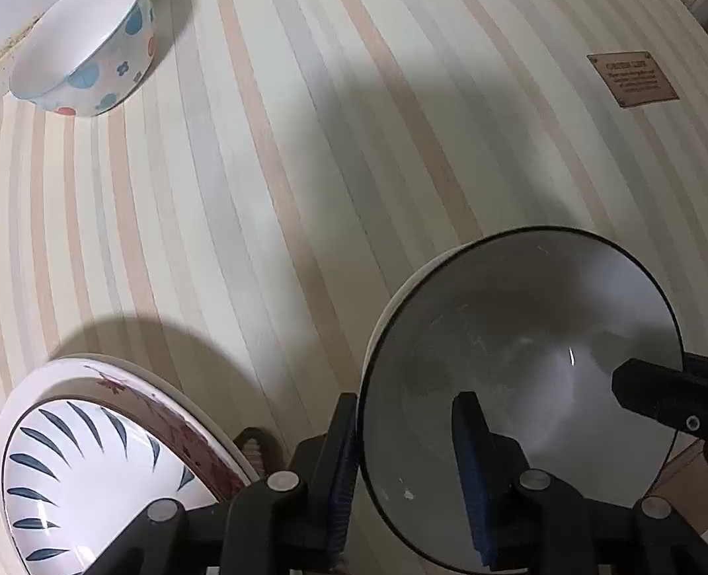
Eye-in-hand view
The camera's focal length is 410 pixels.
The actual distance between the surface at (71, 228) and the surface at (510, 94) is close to 11.9 inches.
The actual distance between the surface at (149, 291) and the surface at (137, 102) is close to 5.4 inches.
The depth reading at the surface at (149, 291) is 8.4 inches.
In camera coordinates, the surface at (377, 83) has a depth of 9.0 inches.
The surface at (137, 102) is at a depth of 9.3 inches.
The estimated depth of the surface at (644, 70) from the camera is 8.9 inches.
